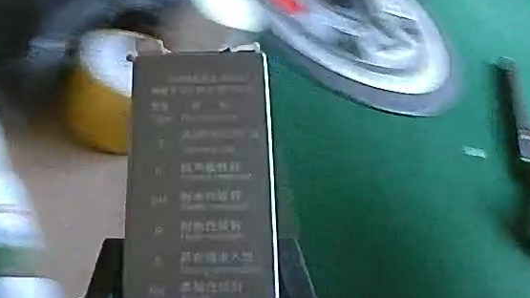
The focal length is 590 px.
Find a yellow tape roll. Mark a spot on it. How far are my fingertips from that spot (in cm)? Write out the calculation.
Where the fingertips would meet: pixel (198, 257), depth ~ 13.1 cm
Yellow tape roll: pixel (98, 95), depth ~ 21.5 cm
Ahead = object depth - fingertip depth = 21.5 - 13.1 = 8.4 cm
Right of the fingertips ~ -3.7 cm
Down from the fingertips ~ -3.8 cm
Distance = sqrt(ahead**2 + right**2 + down**2) = sqrt(8.4**2 + (-3.7)**2 + (-3.8)**2) = 9.9 cm
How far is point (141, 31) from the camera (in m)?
0.25
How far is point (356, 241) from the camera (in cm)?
26.3
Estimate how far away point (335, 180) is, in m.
0.28
